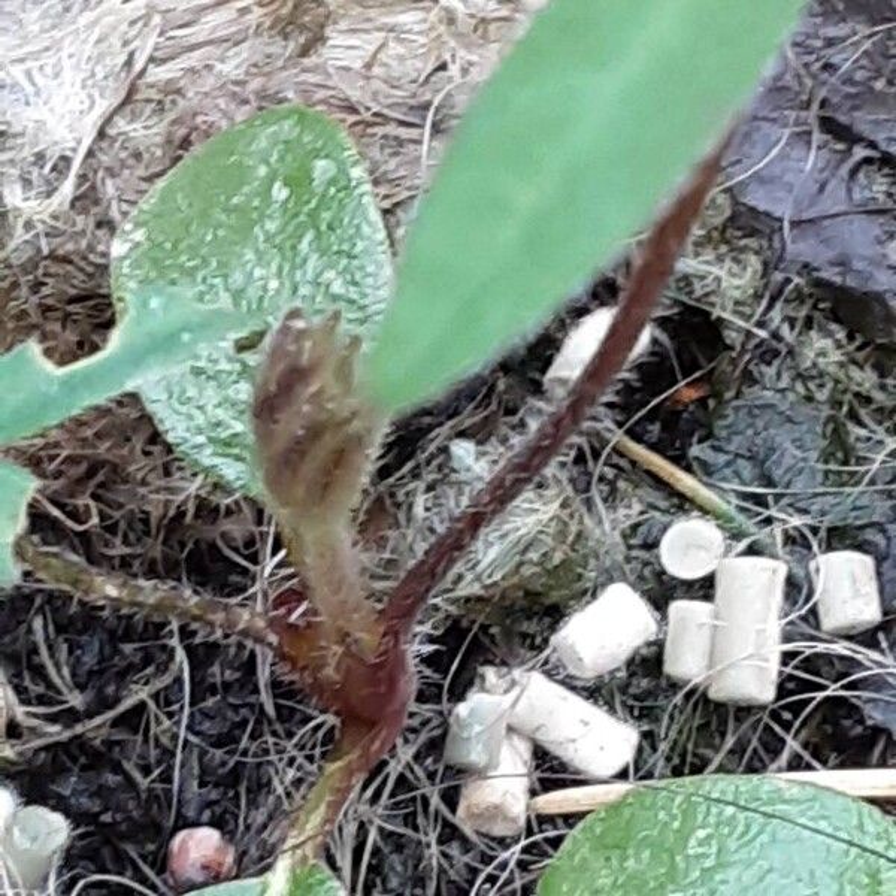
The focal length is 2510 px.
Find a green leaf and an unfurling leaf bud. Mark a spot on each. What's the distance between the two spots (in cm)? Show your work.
Green leaf: at (253, 262), depth ≈ 11.0 cm
Unfurling leaf bud: at (312, 423), depth ≈ 9.6 cm
Difference across the image ≈ 0.8 cm
Depth difference = 11.0 - 9.6 = 1.4 cm
Straight-line distance = √(difference across the image² + depth difference²) = √(0.8² + 1.4²) = 1.6 cm
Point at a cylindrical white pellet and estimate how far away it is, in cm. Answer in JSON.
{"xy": [747, 630], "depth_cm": 11.4}
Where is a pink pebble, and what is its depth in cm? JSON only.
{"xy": [199, 859], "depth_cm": 11.5}
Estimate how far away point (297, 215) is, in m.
0.110
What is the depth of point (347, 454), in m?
0.098
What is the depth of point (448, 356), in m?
0.065
